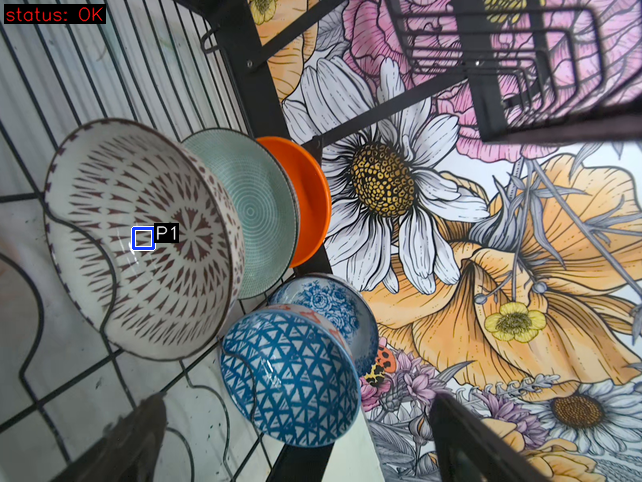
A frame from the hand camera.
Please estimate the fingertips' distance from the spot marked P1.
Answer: Looks like 14.8 cm.
